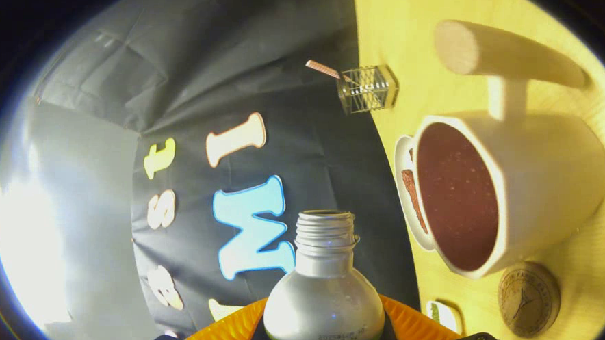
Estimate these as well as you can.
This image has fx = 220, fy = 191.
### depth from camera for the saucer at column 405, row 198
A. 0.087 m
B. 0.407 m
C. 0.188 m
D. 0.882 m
B

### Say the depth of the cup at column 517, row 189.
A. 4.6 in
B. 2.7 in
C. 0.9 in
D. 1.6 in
D

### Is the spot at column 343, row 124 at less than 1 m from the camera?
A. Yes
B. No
A

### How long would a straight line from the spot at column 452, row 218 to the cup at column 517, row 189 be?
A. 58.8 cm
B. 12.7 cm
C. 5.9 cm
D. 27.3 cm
C

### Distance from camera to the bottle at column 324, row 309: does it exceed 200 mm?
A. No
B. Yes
A

